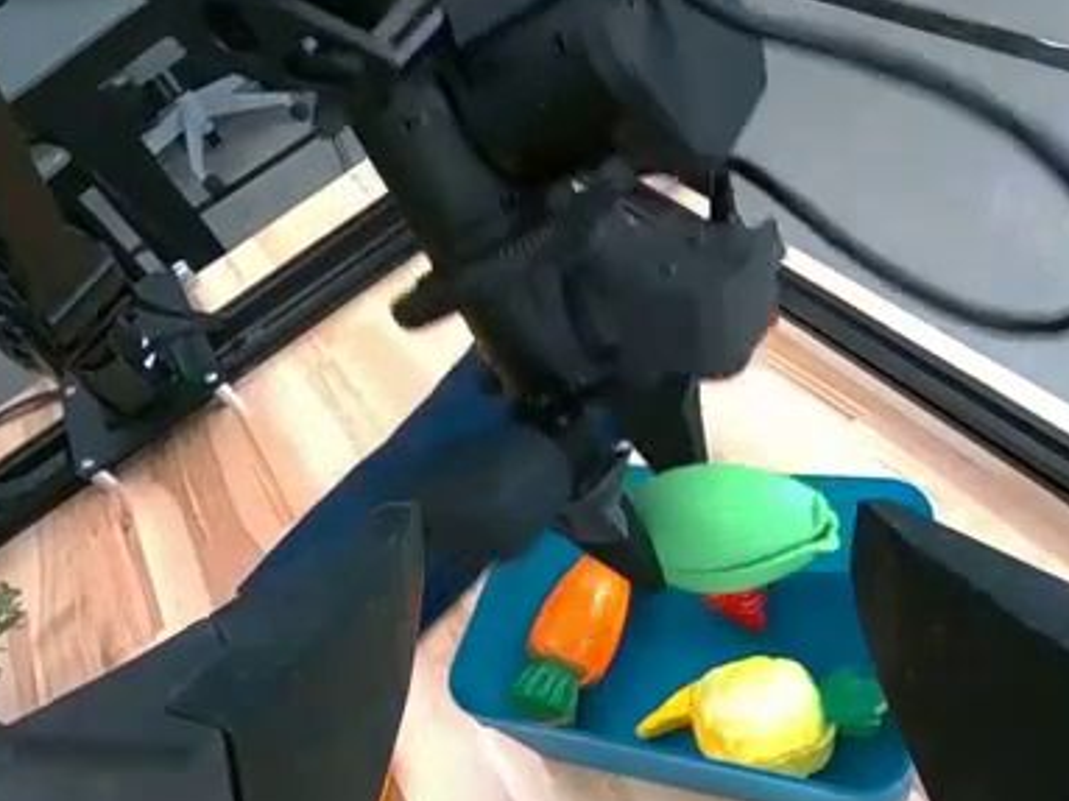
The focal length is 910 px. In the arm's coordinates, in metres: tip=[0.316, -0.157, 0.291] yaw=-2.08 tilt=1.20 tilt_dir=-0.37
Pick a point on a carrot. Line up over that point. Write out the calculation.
Carrot: pixel (573, 620)
Where the gripper would land: below the picture
Error right in the picture ≈ -0.101 m
Error up in the picture ≈ 0.159 m
Picture right, in the arm's axes = (cos(yaw), sin(yaw)) = (cos(-2.08), sin(-2.08)) = (-0.487, -0.873)
Picture up, in the arm's axes = (-sin(yaw), cos(yaw)) = (0.873, -0.487)
Move = error right × picture right + error up × picture up = -0.101 × (-0.487, -0.873) + 0.159 × (0.873, -0.487) = (0.188, 0.011) m
Goal = tip + move = (0.316, -0.157) + (0.188, 0.011) = (0.504, -0.146) m
Distance to move = √(0.188² + 0.011²) = 0.188 m
Lined up before moving (within 0.02 m)? 0.188 ≥ 0.02, so no
